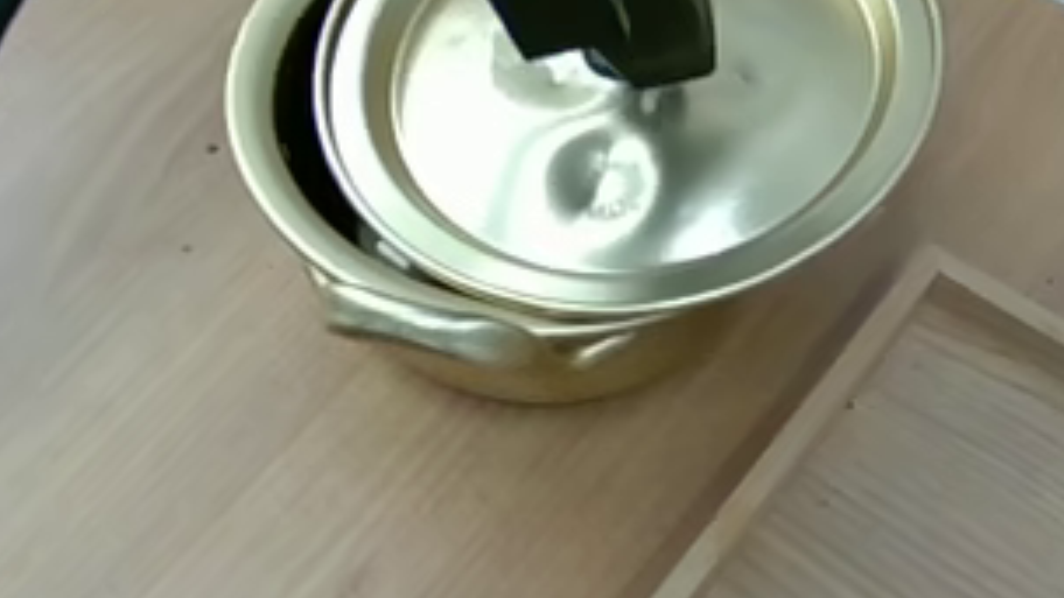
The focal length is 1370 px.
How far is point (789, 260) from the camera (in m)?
0.34
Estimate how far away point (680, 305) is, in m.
0.34
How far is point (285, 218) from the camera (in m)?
0.34
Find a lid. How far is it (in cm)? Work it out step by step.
Position in the image: (544, 183)
Edges: (331, 159), (934, 18)
Apparent size = √((934 - 331)² + (159 - 18)²) = 619 px
True size ≈ 16.5 cm
Distance = focal length × true size / apparent size = 1370 × 16.5 / 619 = 36.5 cm
